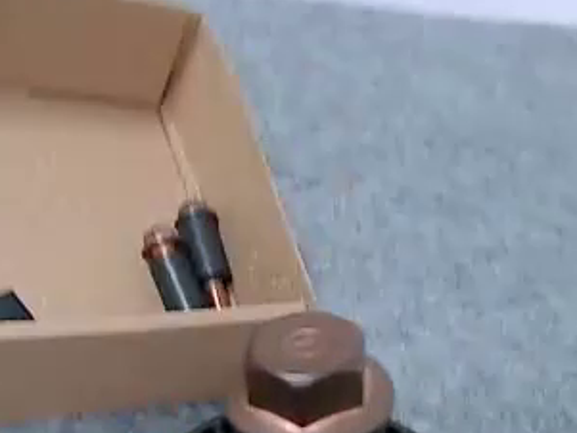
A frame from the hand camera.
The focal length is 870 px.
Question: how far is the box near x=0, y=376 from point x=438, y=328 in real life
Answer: 228 millimetres

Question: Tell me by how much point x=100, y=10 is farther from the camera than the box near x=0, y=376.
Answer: 103 millimetres

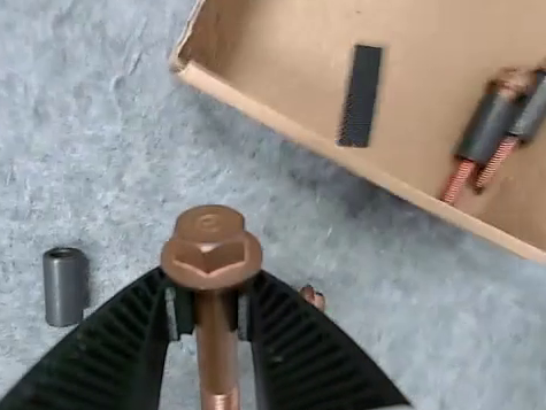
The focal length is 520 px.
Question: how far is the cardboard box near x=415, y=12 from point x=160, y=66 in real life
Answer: 121 millimetres

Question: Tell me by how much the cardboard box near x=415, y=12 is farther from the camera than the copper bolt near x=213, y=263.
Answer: 133 millimetres

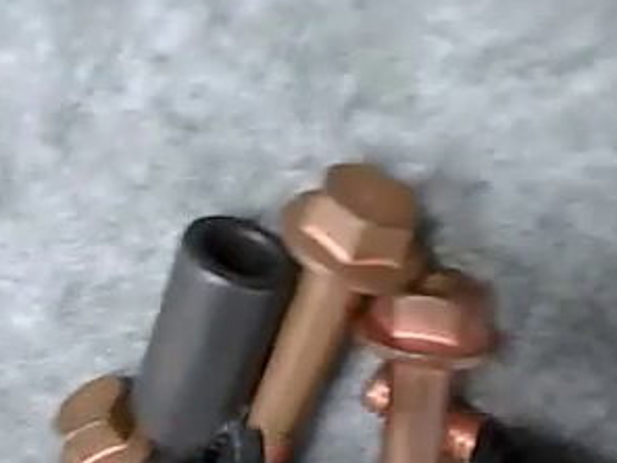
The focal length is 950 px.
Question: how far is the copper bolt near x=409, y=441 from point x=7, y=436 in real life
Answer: 80 millimetres

